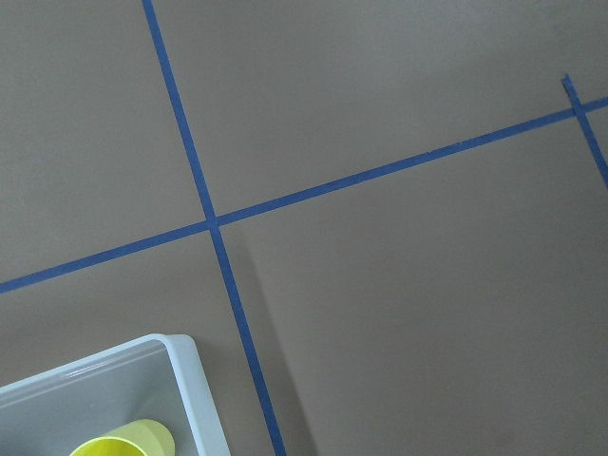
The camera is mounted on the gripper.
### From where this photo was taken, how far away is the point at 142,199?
448 mm

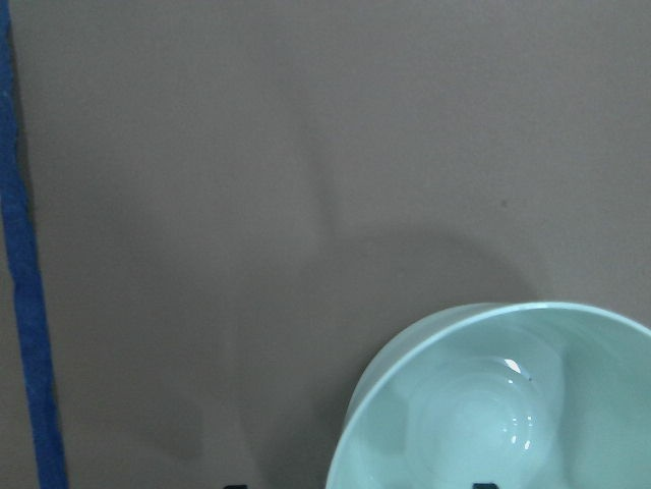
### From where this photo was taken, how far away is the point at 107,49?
156 mm

